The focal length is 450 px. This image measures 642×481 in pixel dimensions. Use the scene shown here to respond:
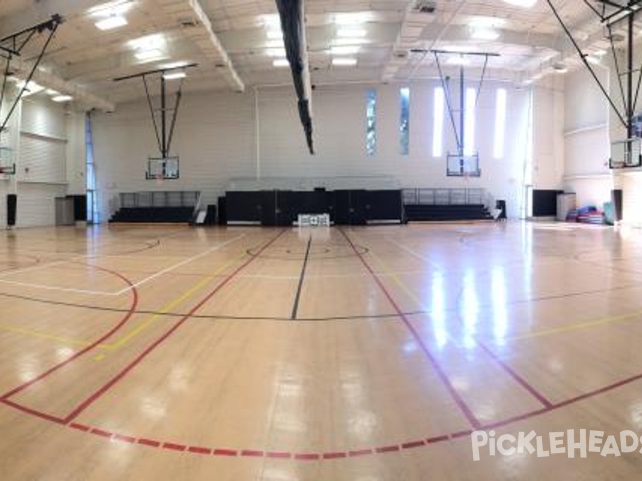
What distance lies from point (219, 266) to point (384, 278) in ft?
13.4

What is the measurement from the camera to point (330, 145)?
27666 mm

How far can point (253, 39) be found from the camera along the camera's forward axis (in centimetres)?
1912

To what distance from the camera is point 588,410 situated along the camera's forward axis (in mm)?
3087

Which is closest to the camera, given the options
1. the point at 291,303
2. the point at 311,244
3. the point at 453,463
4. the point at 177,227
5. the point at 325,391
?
the point at 453,463

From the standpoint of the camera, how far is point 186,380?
3740mm

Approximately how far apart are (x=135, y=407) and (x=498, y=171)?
1116 inches

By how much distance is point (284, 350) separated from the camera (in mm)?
4504

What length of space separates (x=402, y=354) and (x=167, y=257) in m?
9.31

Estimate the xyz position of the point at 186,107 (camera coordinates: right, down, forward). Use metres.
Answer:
(-8.52, -8.43, 28.35)

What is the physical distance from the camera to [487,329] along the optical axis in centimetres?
516

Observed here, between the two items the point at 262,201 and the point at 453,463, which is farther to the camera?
the point at 262,201

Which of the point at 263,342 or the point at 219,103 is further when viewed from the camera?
the point at 219,103

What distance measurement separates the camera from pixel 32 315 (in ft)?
19.5

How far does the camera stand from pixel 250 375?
385 cm

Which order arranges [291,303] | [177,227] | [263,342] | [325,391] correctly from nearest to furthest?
[325,391], [263,342], [291,303], [177,227]

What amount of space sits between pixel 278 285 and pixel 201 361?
153 inches

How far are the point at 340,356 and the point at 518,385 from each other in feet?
5.27

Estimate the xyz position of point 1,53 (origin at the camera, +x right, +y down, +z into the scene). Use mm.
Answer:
(-12998, -7604, 18242)

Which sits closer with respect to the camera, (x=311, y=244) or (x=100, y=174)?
(x=311, y=244)

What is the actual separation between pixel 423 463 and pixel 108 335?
3899 millimetres

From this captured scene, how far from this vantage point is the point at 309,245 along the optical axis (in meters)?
15.4

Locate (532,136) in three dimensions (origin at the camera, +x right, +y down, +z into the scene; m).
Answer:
(13.29, -6.51, 27.79)
